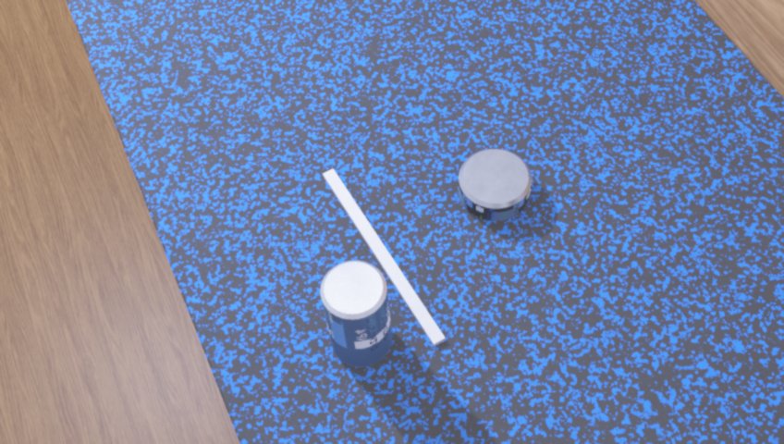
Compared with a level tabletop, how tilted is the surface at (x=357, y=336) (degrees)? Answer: 90°
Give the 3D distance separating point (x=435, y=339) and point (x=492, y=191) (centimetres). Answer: 18.7 cm
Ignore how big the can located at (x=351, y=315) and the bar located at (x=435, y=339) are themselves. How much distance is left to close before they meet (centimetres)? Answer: 3.1 cm
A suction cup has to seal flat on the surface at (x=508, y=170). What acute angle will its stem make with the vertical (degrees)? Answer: 0°
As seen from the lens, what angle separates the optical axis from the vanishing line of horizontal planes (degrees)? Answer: 58°
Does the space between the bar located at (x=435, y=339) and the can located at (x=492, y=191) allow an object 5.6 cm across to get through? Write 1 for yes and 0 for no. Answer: 1
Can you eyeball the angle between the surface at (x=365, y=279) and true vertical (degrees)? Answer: 90°
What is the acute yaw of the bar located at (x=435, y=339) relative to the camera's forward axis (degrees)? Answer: 26°
